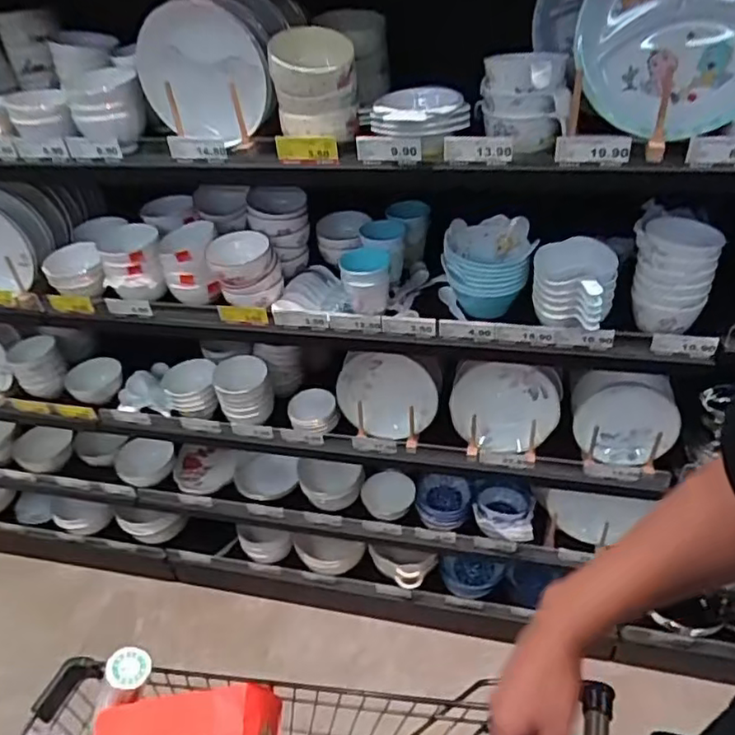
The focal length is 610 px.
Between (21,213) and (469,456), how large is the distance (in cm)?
99.0

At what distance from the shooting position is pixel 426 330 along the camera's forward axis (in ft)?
3.437

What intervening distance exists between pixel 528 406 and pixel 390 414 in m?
0.274

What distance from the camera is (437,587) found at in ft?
5.078

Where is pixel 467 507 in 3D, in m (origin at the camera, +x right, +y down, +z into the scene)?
(0.223, 0.312, 1.364)

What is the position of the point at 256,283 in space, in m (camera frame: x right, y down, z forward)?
(-0.195, -0.147, 1.080)

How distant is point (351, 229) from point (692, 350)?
68.6cm

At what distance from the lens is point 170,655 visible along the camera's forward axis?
1728mm

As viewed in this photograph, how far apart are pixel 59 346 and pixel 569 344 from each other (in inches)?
45.52

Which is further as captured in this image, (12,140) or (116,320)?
(116,320)

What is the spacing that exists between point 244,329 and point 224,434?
0.969ft

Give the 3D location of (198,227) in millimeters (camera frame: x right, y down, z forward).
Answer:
(-323, -268, 1171)

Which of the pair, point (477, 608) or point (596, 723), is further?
point (477, 608)

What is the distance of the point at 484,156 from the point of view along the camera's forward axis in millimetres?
880

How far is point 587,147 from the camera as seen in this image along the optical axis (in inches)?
34.00

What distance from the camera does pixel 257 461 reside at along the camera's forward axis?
1.554 metres

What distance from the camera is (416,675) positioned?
5.396 feet

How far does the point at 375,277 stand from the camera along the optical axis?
1.052 m

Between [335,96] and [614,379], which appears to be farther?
[614,379]

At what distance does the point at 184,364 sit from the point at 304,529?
494mm

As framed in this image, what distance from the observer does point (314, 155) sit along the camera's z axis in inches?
36.34

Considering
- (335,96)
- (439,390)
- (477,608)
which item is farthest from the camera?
(477,608)

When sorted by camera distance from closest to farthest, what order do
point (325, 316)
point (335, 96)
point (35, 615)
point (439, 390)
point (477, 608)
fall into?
point (335, 96) → point (325, 316) → point (439, 390) → point (477, 608) → point (35, 615)
